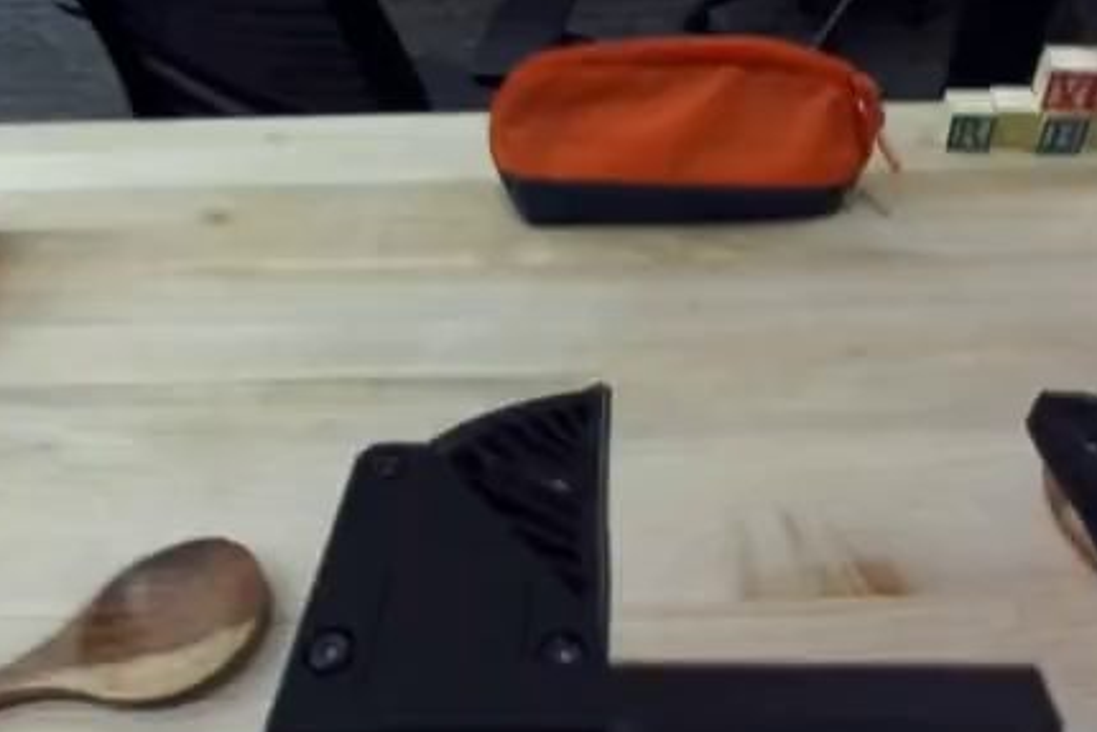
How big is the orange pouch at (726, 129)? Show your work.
Actual span ≈ 23.9 cm
Edge pixels: (488, 133), (883, 127)
Span in the image = √((883 - 488)² + (133 - 127)²) = 395 px
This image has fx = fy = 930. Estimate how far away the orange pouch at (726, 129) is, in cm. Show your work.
Depth = focal length × actual span / span in the image = 930 × 23.9 / 395 = 56.3 cm
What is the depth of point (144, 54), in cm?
111.1
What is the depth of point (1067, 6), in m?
2.80
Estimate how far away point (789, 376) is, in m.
0.49
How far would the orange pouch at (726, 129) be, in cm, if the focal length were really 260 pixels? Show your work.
Depth = focal length × actual span / span in the image = 260 × 23.9 / 395 = 15.7 cm
